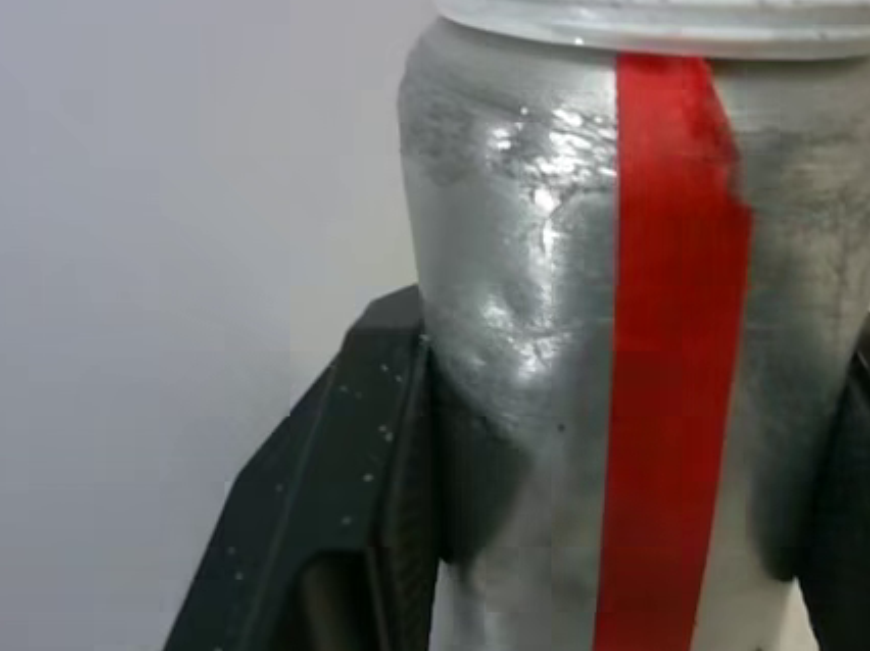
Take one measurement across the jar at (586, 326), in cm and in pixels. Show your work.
Real span ≈ 3.6 cm
Opposite edges: (426, 314), (852, 346)
Apparent span = √((852 − 426)² + (346 − 314)²) = 427 px
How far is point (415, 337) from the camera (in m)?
0.075
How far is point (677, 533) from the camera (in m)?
0.069
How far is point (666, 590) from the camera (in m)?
0.072
